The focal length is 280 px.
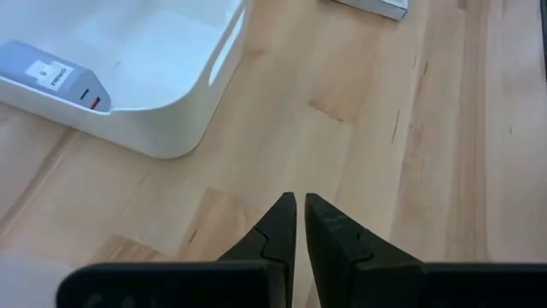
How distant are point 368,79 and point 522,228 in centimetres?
17.4

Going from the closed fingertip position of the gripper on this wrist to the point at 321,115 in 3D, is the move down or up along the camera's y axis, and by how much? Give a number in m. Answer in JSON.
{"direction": "up", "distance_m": 0.053}

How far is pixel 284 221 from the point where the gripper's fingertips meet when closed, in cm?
3.2

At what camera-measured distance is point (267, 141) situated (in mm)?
211

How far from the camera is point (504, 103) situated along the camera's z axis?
0.266 meters

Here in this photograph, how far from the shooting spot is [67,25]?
0.704ft

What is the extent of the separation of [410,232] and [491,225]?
0.233ft

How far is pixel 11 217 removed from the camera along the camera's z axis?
0.538 feet

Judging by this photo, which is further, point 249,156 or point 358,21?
point 358,21

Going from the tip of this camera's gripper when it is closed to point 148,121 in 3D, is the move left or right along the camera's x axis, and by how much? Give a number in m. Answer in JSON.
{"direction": "left", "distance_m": 0.072}

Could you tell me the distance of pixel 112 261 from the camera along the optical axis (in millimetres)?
165

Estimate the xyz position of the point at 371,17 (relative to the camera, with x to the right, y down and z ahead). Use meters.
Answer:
(0.097, -0.141, 0.278)

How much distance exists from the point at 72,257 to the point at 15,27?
0.179 meters

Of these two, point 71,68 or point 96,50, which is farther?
point 96,50

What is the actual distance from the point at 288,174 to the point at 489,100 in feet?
0.708

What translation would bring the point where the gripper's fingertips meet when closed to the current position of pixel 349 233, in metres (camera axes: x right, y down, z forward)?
(0.009, 0.001, -0.039)

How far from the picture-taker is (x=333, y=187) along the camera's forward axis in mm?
206

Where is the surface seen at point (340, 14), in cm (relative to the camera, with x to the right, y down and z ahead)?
(6.4, -14.0, 27.2)

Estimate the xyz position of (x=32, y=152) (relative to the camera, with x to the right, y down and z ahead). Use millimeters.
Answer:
(-159, -3, 179)

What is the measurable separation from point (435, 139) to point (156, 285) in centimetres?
25.5

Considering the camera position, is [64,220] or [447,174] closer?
[64,220]

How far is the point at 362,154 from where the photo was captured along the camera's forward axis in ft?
0.722

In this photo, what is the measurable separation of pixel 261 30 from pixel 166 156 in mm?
144

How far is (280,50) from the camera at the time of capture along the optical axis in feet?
0.800

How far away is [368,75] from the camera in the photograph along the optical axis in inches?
9.83
